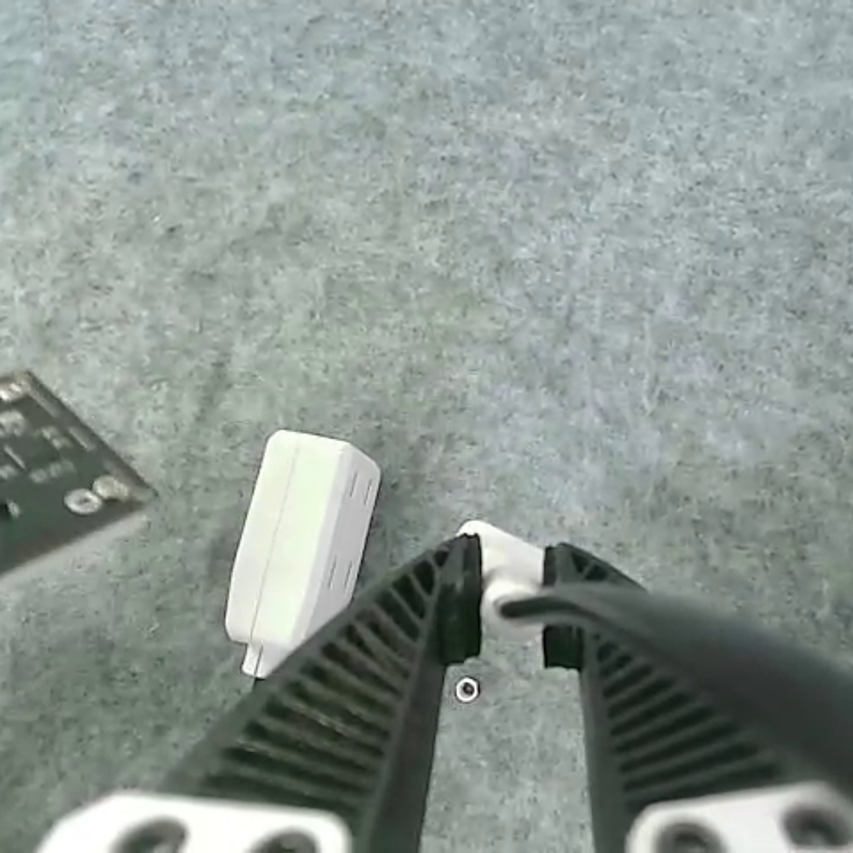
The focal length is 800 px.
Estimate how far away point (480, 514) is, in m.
0.21
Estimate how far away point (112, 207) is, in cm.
25.4
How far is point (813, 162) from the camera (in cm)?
23.9
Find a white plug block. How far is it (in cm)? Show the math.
Location: (302, 530)
Endpoints: (241, 543), (357, 575)
Apparent span = √((357 - 241)² + (575 - 543)²) = 120 px
Real span ≈ 3.0 cm
Depth = focal length · real span / apparent span = 800 · 3.0 / 120 = 20.0 cm
